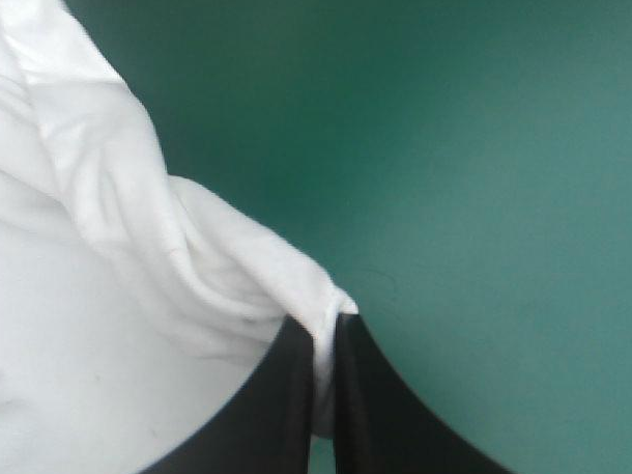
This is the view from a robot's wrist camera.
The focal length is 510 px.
The depth gap between the surface at (x=313, y=338) and the farther surface at (x=500, y=68) is 0.20 m.
The depth gap between the surface at (x=519, y=442) and the farther surface at (x=286, y=75) is 0.05 m.
The depth gap between the surface at (x=280, y=430) and the farther surface at (x=341, y=201) is 0.23 m.
Straight-line distance, the surface at (x=280, y=430) to the surface at (x=500, y=81): 0.29 m.
The estimated depth of the surface at (x=500, y=81) from the camera is 0.30 m.
